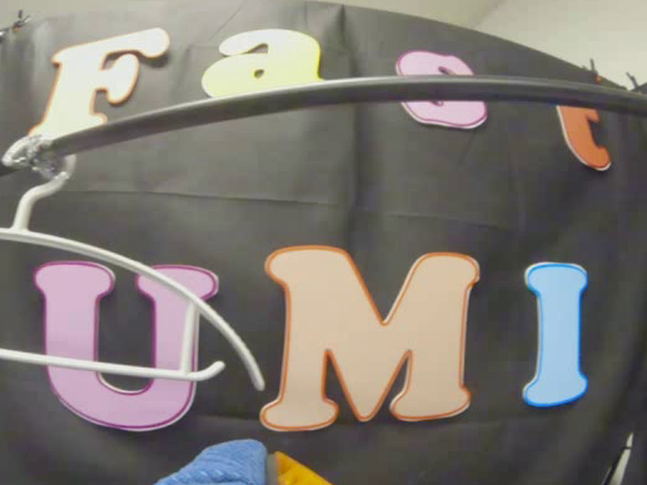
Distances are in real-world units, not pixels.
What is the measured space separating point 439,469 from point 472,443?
7.4 cm

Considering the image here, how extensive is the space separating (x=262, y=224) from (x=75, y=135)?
1.241ft

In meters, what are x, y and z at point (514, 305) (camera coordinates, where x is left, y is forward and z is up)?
(-0.342, 0.647, -0.113)

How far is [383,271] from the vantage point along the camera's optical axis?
0.615 metres

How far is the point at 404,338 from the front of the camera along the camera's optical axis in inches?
22.99

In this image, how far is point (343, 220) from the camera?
628mm

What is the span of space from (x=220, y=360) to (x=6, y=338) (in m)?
0.351

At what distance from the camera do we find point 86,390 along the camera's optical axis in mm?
471

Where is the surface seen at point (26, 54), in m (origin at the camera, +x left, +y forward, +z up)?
(0.627, 0.632, 0.524)

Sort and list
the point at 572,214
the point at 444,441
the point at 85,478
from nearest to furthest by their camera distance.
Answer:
1. the point at 85,478
2. the point at 444,441
3. the point at 572,214

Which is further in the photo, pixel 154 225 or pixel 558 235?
pixel 558 235

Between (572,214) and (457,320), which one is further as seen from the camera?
(572,214)

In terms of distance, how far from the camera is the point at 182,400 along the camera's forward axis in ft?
1.610

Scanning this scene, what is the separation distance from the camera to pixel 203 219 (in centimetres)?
58.5

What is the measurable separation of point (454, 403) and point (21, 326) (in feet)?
2.309

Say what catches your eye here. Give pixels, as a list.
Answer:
- hanger (10, 306)

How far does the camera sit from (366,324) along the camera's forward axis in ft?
1.889

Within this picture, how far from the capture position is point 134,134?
232mm
